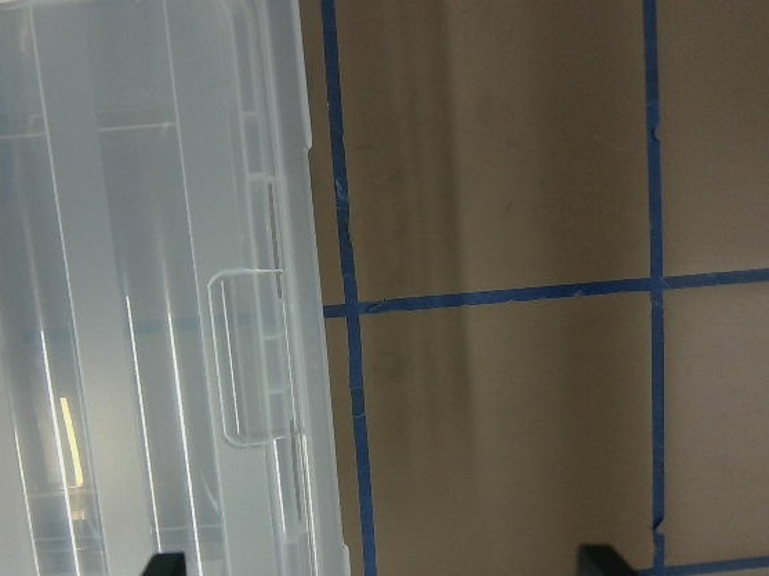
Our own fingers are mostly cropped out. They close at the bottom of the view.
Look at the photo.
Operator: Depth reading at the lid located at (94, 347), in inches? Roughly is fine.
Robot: 18 inches
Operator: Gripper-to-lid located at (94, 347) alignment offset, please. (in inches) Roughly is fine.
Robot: left by 7 inches, then up by 1 inch
